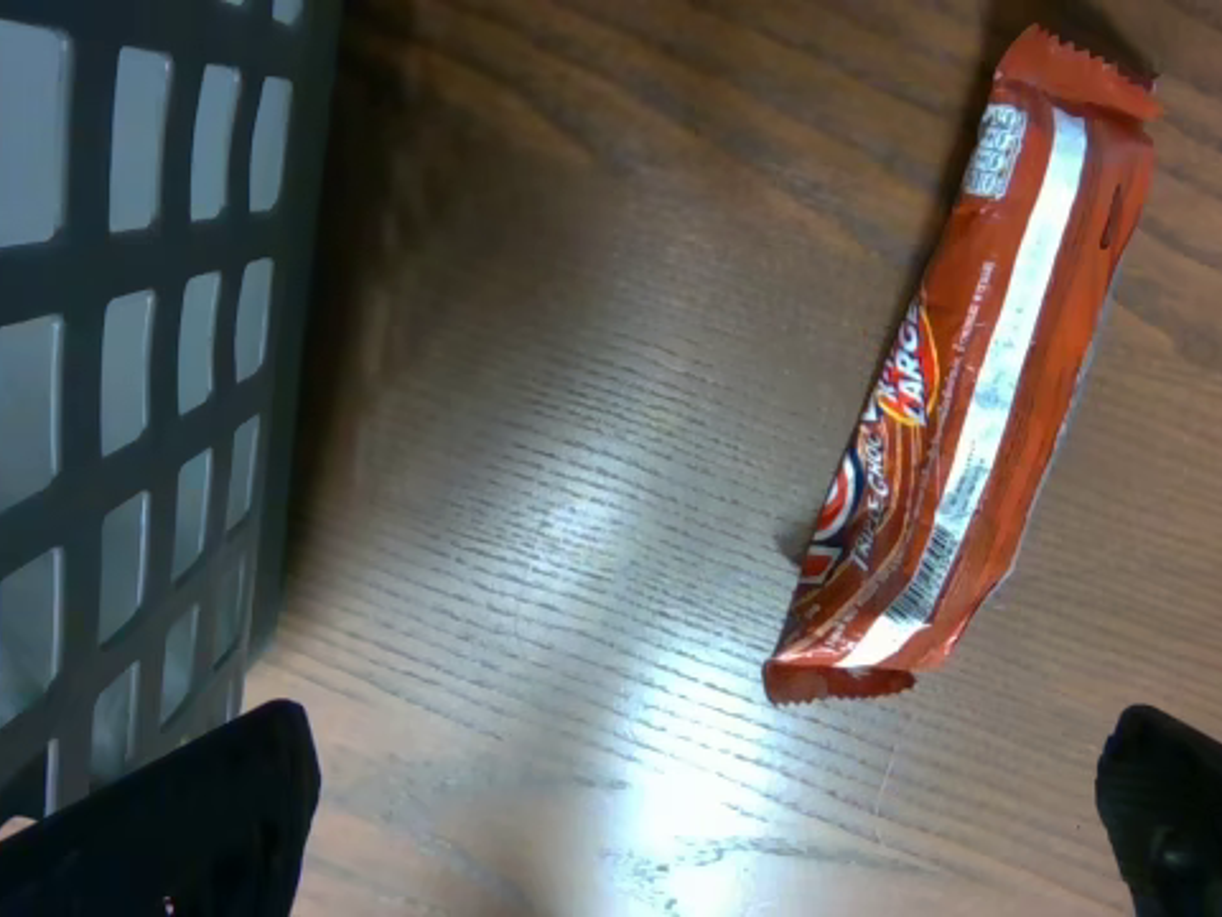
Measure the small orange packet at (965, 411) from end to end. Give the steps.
True size ~ 16.7 cm
Endpoints: (853, 696), (1105, 62)
Apparent size = sqrt((1105 - 853)**2 + (696 - 62)**2) = 682 px
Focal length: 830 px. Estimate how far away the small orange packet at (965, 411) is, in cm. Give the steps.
Distance = focal length * true size / apparent size = 830 * 16.7 / 682 = 20.3 cm
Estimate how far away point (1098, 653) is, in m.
0.25
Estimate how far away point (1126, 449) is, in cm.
22.7
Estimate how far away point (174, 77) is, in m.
0.13
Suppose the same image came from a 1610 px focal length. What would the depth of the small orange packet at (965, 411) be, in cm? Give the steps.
Distance = focal length * true size / apparent size = 1610 * 16.7 / 682 = 39.4 cm
